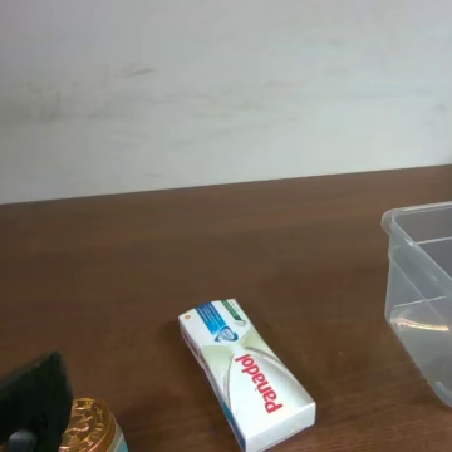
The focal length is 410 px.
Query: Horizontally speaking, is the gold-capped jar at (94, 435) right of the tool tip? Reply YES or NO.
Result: NO
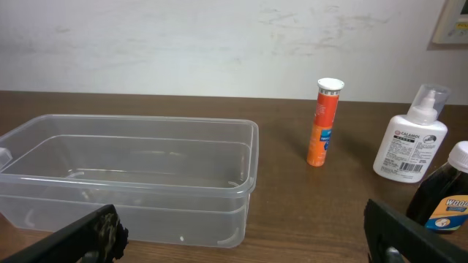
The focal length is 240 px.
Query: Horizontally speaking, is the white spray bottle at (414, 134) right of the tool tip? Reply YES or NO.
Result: YES
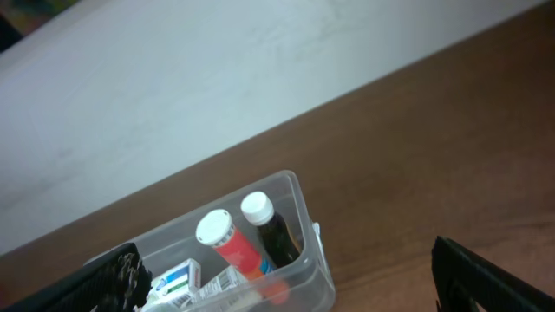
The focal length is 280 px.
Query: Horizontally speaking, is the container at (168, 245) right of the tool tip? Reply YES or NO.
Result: NO
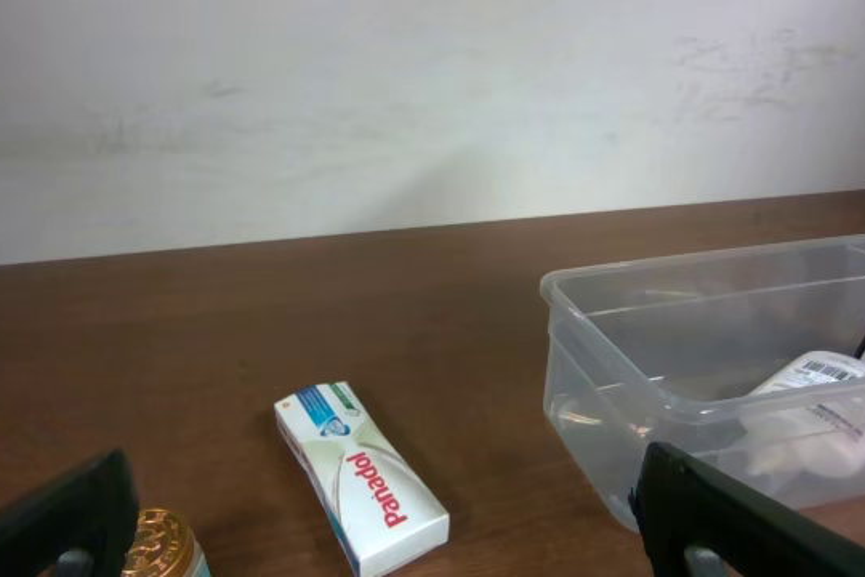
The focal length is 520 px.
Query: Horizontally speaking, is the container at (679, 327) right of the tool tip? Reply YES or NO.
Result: YES
